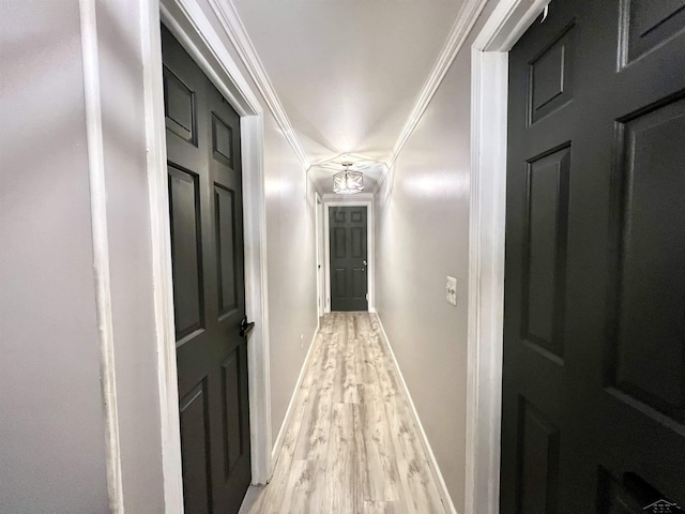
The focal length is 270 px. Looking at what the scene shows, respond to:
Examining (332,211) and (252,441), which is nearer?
(252,441)

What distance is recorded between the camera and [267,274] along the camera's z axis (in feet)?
5.17

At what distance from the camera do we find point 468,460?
44.1 inches

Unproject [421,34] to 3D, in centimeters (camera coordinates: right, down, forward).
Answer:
(34, -97, 120)

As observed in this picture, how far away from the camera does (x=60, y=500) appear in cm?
47

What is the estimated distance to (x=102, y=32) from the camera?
0.55 m

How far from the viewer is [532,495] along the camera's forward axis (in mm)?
861

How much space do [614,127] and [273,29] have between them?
1.26 meters

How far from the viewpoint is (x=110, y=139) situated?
0.57m

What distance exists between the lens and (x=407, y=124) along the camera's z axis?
2.08 meters

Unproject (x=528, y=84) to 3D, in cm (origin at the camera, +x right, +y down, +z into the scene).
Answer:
(58, -54, 86)

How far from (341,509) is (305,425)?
71cm

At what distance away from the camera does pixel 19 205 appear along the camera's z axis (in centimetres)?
42

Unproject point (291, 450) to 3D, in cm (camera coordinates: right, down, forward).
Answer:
(-33, 127, 180)

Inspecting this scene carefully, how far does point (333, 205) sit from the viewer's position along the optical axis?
5230 millimetres

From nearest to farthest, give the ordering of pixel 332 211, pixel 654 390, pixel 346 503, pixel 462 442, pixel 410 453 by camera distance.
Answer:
pixel 654 390, pixel 462 442, pixel 346 503, pixel 410 453, pixel 332 211

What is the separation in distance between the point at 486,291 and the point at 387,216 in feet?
8.18

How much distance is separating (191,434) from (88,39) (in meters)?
1.13

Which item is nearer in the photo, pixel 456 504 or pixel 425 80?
pixel 456 504

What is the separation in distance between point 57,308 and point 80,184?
9.1 inches

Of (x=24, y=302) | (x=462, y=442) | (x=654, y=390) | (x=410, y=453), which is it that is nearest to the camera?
(x=24, y=302)

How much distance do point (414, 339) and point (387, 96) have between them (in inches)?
66.9

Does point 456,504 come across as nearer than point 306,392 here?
Yes
